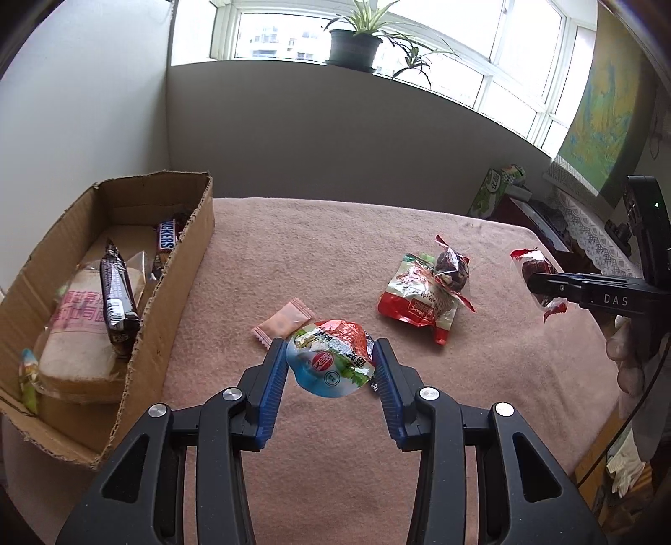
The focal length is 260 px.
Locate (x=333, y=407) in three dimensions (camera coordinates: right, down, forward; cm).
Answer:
(0.2, 8.7, 15.8)

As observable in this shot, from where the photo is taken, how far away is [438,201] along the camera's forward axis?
0.90 m

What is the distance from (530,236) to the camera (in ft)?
1.40

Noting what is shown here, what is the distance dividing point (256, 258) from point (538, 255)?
0.28 metres

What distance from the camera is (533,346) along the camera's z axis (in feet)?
0.73

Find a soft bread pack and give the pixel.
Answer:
[79,335]

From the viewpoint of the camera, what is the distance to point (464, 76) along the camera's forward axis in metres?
1.12

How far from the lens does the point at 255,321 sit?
0.640 feet

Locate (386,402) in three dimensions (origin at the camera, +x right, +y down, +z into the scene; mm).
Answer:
(20, 45, 84)

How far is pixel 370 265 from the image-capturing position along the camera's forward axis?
26.5 cm

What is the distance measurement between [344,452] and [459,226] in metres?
0.36

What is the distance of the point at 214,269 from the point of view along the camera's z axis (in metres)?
0.22

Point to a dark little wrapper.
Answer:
[375, 383]

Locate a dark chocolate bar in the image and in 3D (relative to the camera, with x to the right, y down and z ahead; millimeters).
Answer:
(115, 293), at (-117, 8, 104)

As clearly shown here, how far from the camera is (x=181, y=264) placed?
16.3 cm

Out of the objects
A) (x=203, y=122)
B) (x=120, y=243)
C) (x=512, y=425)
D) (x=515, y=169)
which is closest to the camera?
(x=512, y=425)

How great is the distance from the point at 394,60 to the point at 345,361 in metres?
1.62

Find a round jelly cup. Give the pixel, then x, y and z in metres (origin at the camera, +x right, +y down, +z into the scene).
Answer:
[328,362], at (-0.001, 0.035, 0.104)

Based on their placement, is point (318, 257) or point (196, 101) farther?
point (196, 101)

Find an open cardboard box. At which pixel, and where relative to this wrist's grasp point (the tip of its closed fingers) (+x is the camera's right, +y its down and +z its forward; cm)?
[167,302], offset (-10.5, -1.9, 1.2)

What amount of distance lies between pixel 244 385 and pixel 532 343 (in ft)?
1.00

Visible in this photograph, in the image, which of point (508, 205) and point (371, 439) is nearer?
point (371, 439)

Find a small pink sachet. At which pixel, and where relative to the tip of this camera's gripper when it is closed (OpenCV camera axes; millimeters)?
[284, 323], offset (-35, 0, 66)
